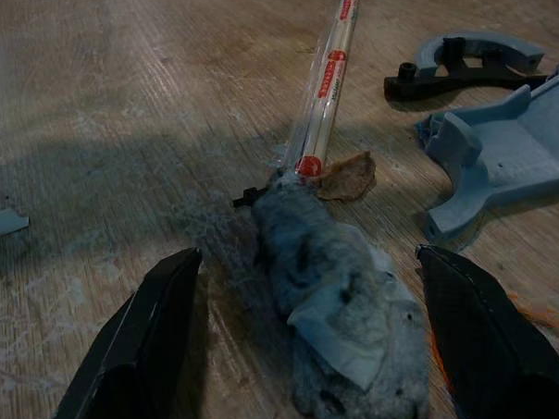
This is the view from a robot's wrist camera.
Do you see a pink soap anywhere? no
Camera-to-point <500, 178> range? 5.1 in
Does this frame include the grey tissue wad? yes
